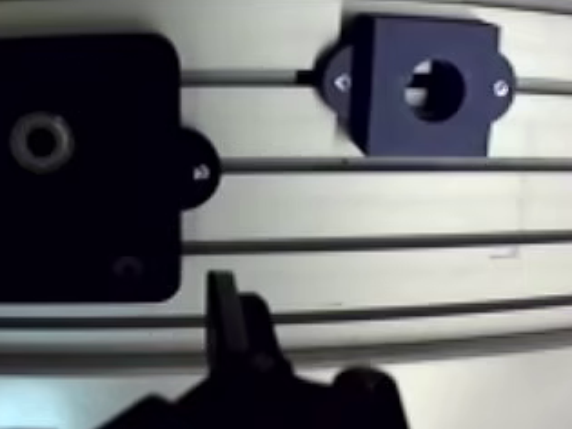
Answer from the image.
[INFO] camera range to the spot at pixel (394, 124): 369 mm.
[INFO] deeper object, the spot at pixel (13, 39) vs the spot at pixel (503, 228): The spot at pixel (503, 228).
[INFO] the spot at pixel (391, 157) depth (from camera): 405 mm.
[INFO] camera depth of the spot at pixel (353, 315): 447 mm.
